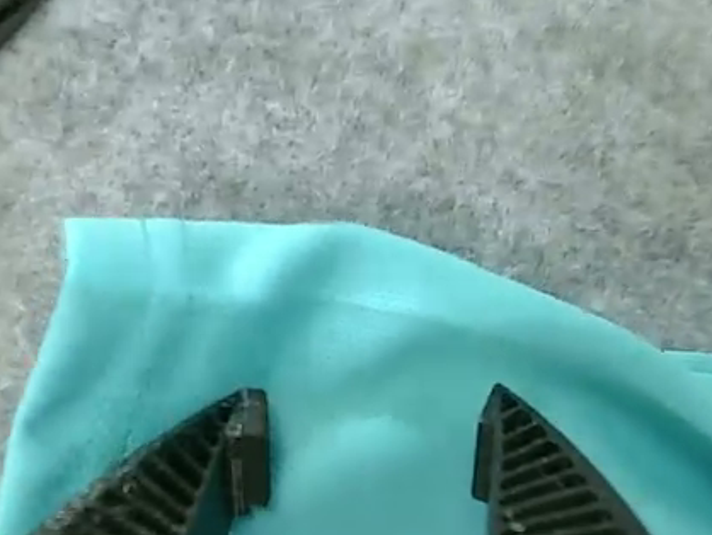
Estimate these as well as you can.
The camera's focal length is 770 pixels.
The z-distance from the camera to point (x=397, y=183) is 16 cm.
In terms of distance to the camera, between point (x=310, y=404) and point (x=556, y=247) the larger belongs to point (x=556, y=247).
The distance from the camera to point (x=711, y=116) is 17 cm.
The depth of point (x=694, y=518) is 14 cm.
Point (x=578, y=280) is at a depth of 17 cm.
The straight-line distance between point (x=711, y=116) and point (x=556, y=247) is 4 cm.
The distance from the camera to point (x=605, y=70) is 17 cm.
